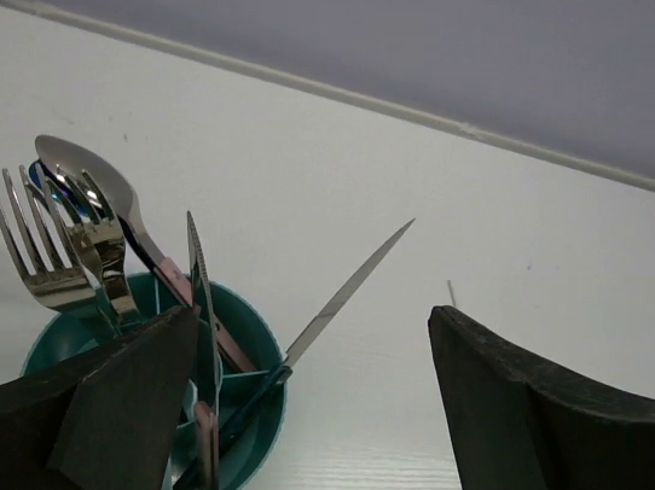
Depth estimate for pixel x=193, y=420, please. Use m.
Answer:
0.239 m from the camera.
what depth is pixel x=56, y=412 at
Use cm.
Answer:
It's roughly 7.5 cm from the lens.
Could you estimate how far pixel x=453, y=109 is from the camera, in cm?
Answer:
I'd estimate 66.3 cm.
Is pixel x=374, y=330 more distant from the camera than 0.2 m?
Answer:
yes
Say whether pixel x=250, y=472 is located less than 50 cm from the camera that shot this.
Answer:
yes
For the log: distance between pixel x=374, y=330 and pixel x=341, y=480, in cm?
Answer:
Around 13.5 cm, point to point.
